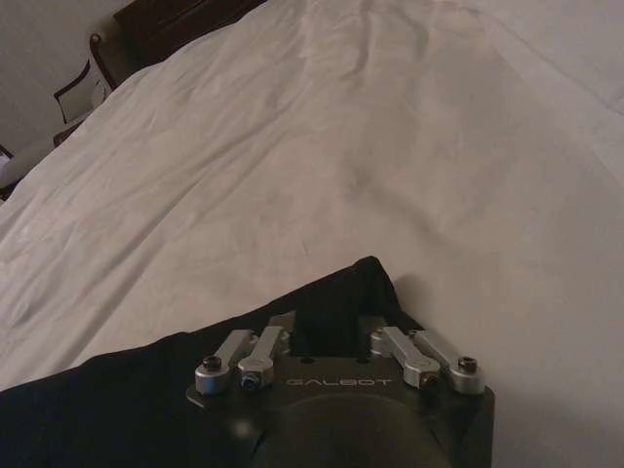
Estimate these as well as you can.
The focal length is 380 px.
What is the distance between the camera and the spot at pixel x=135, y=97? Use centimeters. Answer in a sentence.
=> The camera sees the spot at pixel x=135, y=97 at a depth of 126 cm.
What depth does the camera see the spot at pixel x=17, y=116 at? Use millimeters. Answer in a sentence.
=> The distance between the lens and the spot at pixel x=17, y=116 is 3633 mm.
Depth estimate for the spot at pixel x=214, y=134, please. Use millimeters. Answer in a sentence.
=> The camera sees the spot at pixel x=214, y=134 at a depth of 608 mm.
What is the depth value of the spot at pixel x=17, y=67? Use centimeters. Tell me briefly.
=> The spot at pixel x=17, y=67 sits 336 cm from the camera.
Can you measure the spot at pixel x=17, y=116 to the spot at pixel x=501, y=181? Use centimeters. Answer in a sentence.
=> Measured in 3D, the distance from the spot at pixel x=17, y=116 to the spot at pixel x=501, y=181 is 460 cm.
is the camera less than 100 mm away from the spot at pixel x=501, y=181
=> Nope
